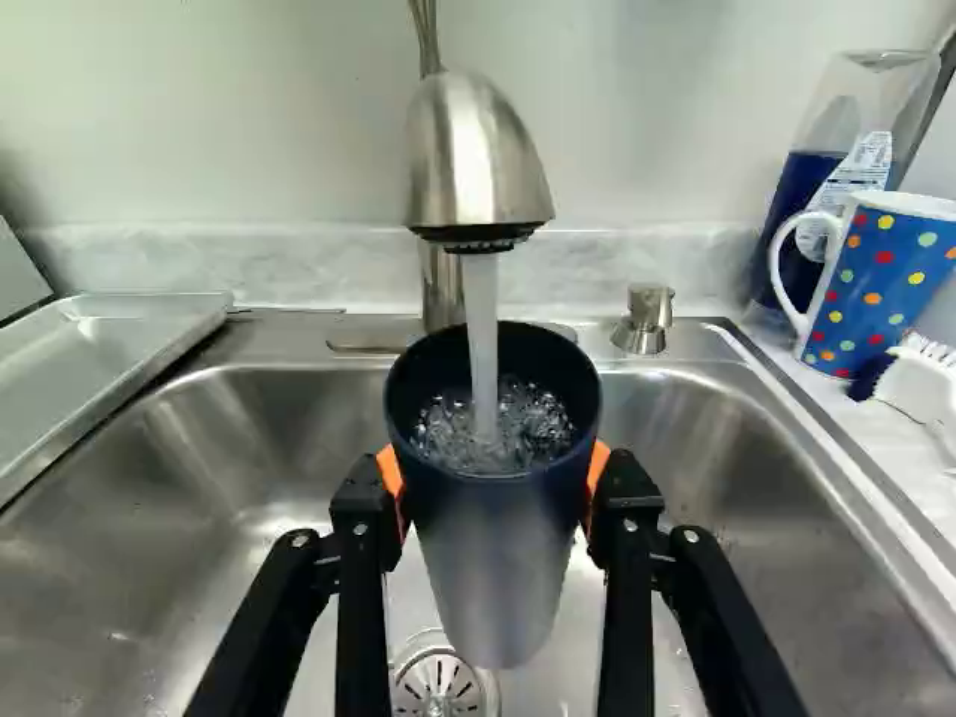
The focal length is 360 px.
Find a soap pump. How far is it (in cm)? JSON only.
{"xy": [646, 317], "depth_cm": 33.9}
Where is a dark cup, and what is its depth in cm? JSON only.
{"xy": [492, 560], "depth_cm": 11.0}
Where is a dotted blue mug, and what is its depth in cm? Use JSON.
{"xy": [882, 286], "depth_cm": 26.2}
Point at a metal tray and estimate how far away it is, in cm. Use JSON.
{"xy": [105, 360], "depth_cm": 35.9}
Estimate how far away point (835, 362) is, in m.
0.308
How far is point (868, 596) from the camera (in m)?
0.197
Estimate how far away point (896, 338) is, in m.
0.273
